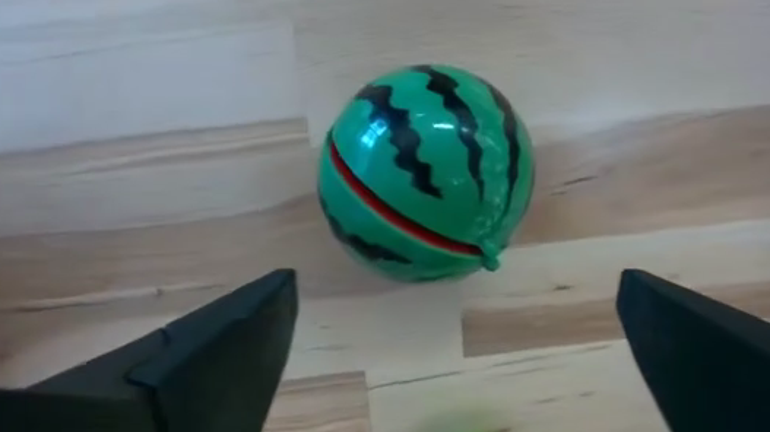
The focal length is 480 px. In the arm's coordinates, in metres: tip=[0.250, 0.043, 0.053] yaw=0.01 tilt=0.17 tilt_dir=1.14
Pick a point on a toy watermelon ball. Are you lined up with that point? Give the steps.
Toy watermelon ball: at (427, 175)
Going straight down, the gripper lands at: (458, 267)
Offset right in the image ≈ -0.009 m
Offset up in the image ≈ 0.026 m
Image right, in the arm's axes = (cos(yaw), sin(yaw)) = (cos(0.01), sin(0.01)) = (1.000, 0.010)
Image up, in the arm's axes = (-sin(yaw), cos(yaw)) = (-0.010, 1.000)
Move = offset right × image right + offset up × image up = -0.009 × (1.000, 0.010) + 0.026 × (-0.010, 1.000) = (-0.009, 0.026) m
New position = tip + move = (0.250, 0.043) + (-0.009, 0.026) = (0.241, 0.069) m
Distance to move = √((-0.009)² + 0.026²) = 0.028 m
Lined up (within 0.02 m)? 0.028 ≥ 0.02, so no
